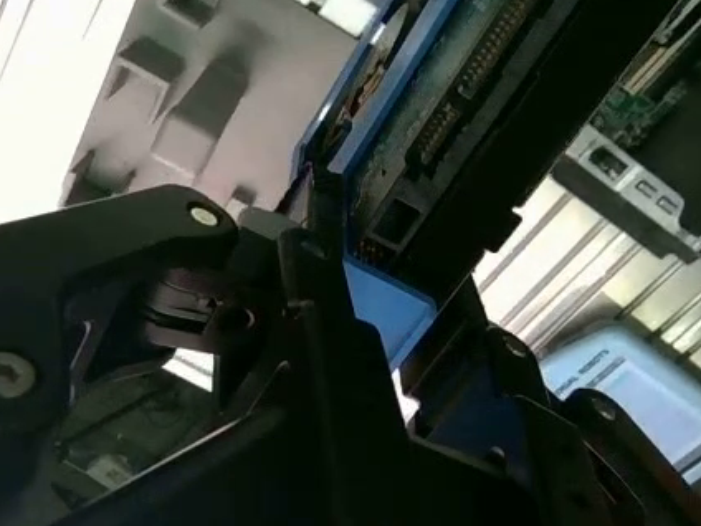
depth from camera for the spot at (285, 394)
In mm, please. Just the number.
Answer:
88
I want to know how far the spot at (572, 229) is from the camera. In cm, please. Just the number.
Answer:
53.3
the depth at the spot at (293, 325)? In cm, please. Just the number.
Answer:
9.4
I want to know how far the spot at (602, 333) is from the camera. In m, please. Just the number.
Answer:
0.542
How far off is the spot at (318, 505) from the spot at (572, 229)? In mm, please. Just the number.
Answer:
499
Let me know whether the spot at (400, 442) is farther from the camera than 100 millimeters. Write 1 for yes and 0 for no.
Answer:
0
